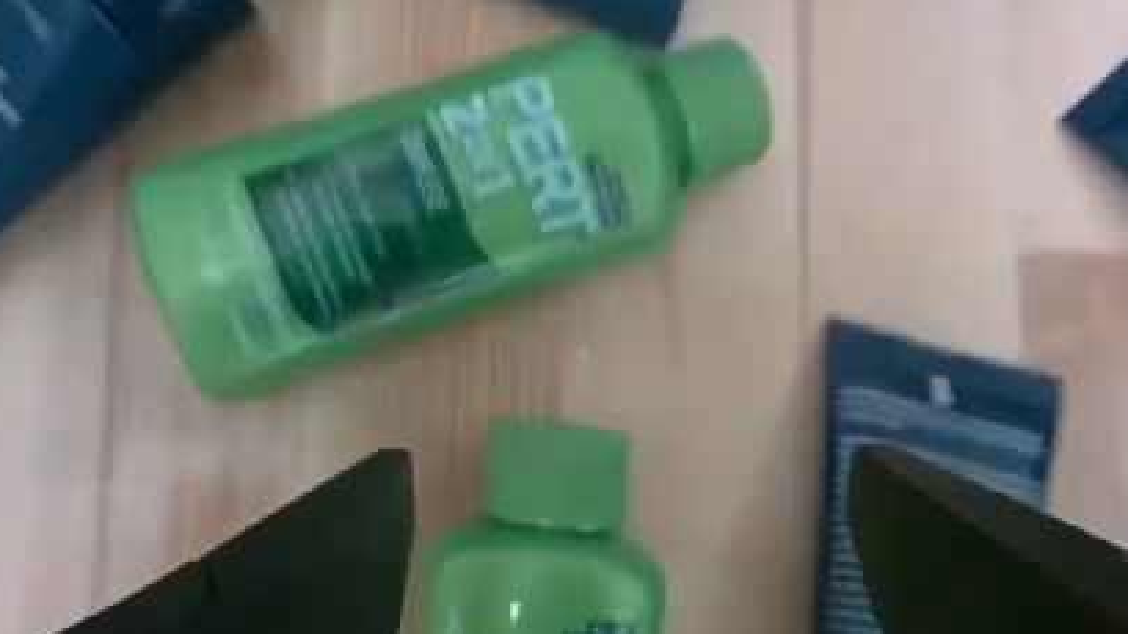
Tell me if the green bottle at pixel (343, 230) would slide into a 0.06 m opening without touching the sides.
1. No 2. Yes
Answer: 2.
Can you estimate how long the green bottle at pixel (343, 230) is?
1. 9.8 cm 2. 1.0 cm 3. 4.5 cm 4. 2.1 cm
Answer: 1.
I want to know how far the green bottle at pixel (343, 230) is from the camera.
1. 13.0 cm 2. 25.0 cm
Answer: 1.
